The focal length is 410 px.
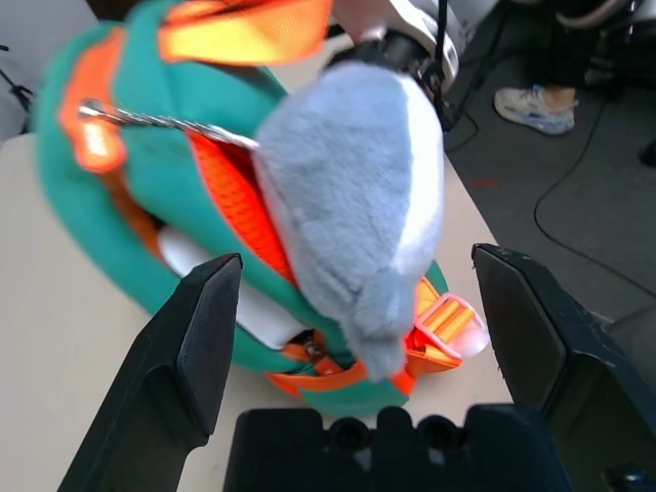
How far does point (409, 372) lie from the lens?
248mm

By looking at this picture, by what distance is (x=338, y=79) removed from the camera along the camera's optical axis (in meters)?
0.15

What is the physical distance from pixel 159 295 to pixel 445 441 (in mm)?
152

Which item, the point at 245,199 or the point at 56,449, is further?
the point at 56,449

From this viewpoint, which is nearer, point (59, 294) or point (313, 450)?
point (313, 450)

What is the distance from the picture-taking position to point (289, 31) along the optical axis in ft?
0.55

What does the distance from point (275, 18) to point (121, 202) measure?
10.0 centimetres

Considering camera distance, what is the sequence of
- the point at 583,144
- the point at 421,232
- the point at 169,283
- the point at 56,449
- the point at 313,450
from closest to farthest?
the point at 313,450
the point at 421,232
the point at 169,283
the point at 56,449
the point at 583,144

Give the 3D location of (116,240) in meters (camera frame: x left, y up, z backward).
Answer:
(0.093, 0.003, -0.176)

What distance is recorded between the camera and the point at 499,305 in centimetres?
10.6

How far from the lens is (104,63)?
179 millimetres

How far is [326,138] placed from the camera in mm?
140

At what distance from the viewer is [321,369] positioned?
223mm

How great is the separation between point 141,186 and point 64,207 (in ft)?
0.15

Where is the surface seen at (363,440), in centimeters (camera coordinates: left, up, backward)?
(-0.6, -3.1, -6.5)

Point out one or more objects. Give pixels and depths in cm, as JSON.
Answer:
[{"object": "pencil case", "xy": [251, 302], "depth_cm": 19.0}]

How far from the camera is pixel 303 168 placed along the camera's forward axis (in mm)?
143

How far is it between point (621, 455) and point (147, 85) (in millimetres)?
185
